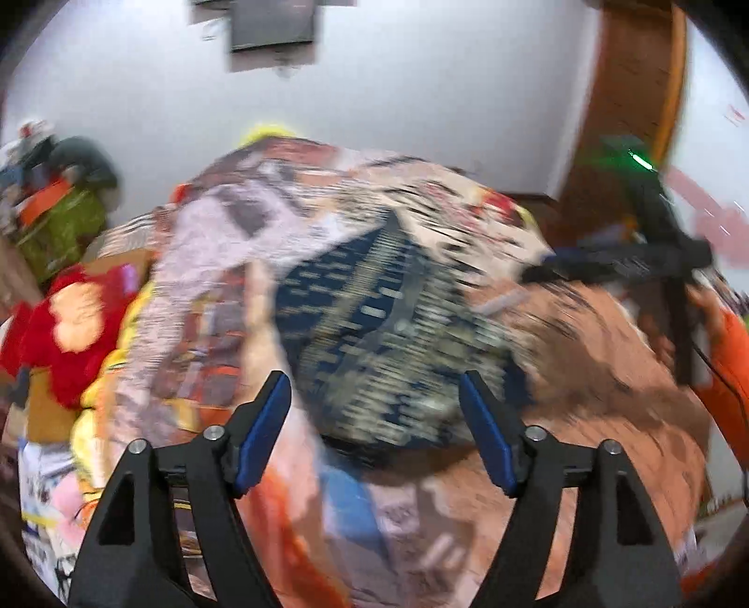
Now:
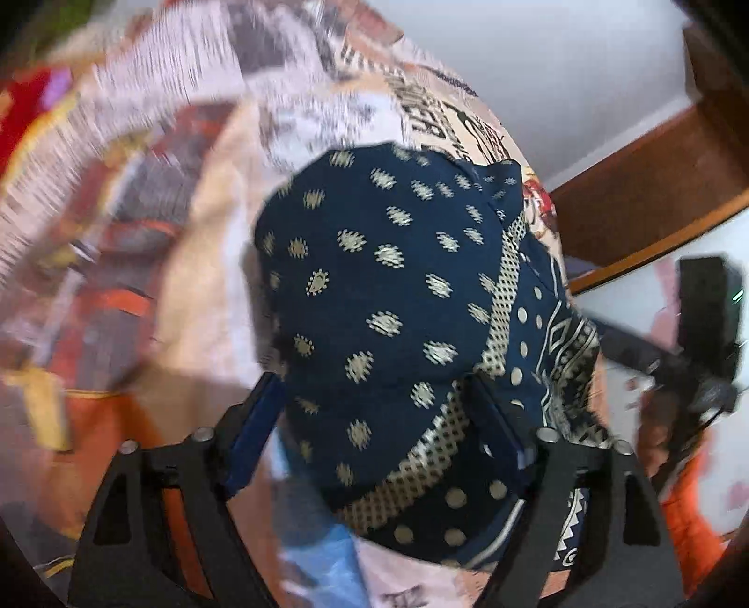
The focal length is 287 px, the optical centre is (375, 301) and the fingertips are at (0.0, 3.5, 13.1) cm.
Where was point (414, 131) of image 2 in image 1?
[346, 227]
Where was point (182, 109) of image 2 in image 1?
[224, 274]
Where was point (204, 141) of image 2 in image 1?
[241, 287]
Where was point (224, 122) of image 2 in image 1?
[248, 273]
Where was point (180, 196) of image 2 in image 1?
[240, 318]
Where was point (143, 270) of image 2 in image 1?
[231, 355]
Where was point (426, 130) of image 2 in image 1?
[354, 222]
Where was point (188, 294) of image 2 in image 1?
[255, 362]
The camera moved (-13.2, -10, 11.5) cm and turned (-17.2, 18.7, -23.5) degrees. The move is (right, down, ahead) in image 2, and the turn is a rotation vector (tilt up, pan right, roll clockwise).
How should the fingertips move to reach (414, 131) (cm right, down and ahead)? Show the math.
Match in image 1: (346, 227)
Lens distortion: noticeable, but triangulation still works here
With the camera's turn undone = (346, 227) rotated by (17.2, -18.7, 23.5) degrees = (296, 86)
Disparity in x = 296 − 414 = -118 px
Pixels from centre = 296 − 375 = -79 px
Depth = (focal length × move right − pixels from centre × move ahead) / disparity = (287 × (-13.2) − (-79) × 11.5) / (-118) = (-3788.4 − (-908.5)) / (-118) = -2879.9 / (-118) = 24.4 cm
Right of the camera ≈ 3.8 cm
Down from the camera ≈ -16.7 cm
From the fingertips = (right, down, depth) − fingertips = (3.8, -16.7, 24.4) − (0.0, 3.5, 13.1) = (3.8, -20.2, 11.3) cm
Would the fingertips close on that exact spot? no
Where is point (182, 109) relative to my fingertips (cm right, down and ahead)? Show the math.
Match in image 1: (224, 274)
Lens distortion: too large to triangulate
Depth by eye ≈ 15.2 cm
Right of the camera ≈ -15.6 cm
Down from the camera ≈ -15.6 cm
From the fingertips = (right, down, depth) − fingertips = (-15.6, -15.6, 15.2) − (0.0, 3.5, 13.1) = (-15.6, -19.1, 2.1) cm
Would the fingertips close on that exact spot? no
